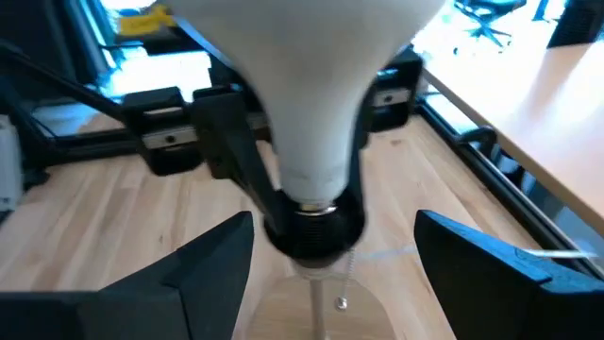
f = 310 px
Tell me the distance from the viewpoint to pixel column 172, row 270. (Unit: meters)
0.06 meters.
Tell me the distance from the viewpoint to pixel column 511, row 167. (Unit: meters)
0.56 meters.
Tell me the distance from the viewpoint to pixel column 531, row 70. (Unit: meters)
0.82 meters.
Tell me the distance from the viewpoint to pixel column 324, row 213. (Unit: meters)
0.14 meters.
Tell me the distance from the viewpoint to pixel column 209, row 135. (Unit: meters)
0.16 meters.
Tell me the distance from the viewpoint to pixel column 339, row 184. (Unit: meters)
0.14 meters.
